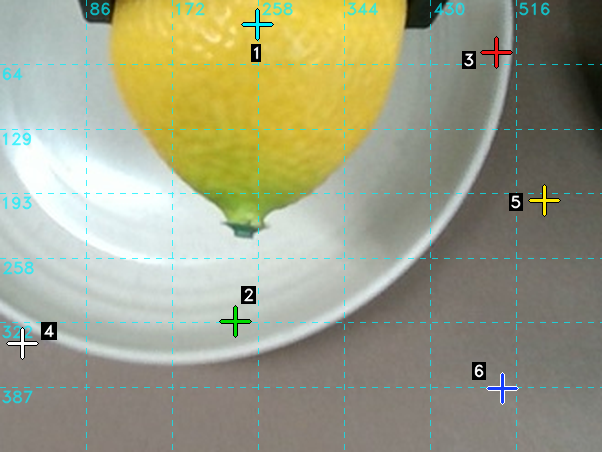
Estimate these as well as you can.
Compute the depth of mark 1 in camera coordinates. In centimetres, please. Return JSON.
{"result_cm": 12.1}
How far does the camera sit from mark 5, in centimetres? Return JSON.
{"result_cm": 23.1}
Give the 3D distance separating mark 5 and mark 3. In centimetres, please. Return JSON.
{"result_cm": 5.1}
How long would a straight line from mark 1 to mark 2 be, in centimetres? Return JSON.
{"result_cm": 10.8}
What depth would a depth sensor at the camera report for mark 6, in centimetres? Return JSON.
{"result_cm": 22.5}
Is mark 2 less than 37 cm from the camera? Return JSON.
{"result": true}
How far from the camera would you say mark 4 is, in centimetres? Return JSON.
{"result_cm": 22.8}
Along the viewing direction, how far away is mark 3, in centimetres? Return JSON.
{"result_cm": 20.9}
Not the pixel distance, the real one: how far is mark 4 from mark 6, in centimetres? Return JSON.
{"result_cm": 15.5}
